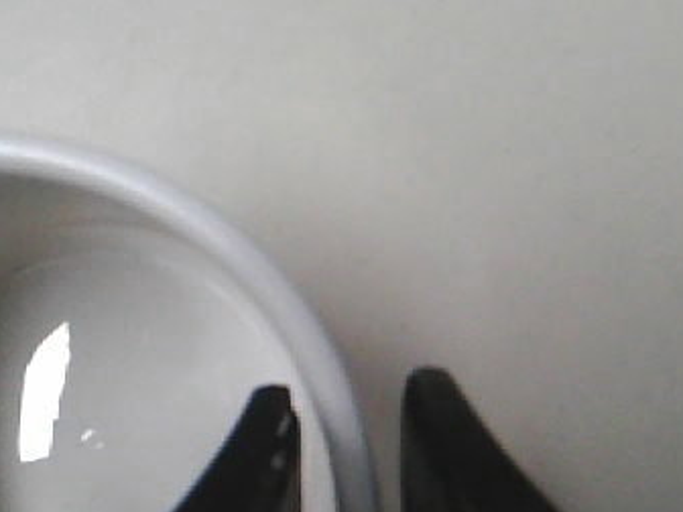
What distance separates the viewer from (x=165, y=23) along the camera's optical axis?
8.08 inches

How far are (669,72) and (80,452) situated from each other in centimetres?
14.1

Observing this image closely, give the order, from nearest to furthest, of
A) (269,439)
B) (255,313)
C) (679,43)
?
(269,439) → (255,313) → (679,43)

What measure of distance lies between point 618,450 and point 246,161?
0.10 meters

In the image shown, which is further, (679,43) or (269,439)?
(679,43)

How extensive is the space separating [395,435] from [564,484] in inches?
1.38

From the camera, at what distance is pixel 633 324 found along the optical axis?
0.21m

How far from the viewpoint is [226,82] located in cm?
20.5

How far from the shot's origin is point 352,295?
0.20 m

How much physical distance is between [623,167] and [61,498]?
5.05 inches

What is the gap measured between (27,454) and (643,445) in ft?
0.39

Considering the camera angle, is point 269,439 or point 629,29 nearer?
point 269,439

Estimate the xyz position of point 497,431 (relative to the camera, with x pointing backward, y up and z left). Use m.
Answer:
(-0.204, -0.035, -0.031)

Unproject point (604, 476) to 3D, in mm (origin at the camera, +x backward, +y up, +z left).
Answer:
(-205, -44, -53)

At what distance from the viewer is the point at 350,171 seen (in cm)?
20.6

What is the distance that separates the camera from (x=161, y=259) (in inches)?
7.42

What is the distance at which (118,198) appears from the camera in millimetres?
136

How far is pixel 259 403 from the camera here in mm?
107

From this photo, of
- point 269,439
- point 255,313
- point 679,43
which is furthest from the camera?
point 679,43

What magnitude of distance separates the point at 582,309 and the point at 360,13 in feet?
0.25

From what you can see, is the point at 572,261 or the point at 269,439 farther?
the point at 572,261

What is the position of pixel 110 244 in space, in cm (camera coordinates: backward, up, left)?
(-18.6, 0.2, 4.3)

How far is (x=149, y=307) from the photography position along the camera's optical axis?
19.1 centimetres
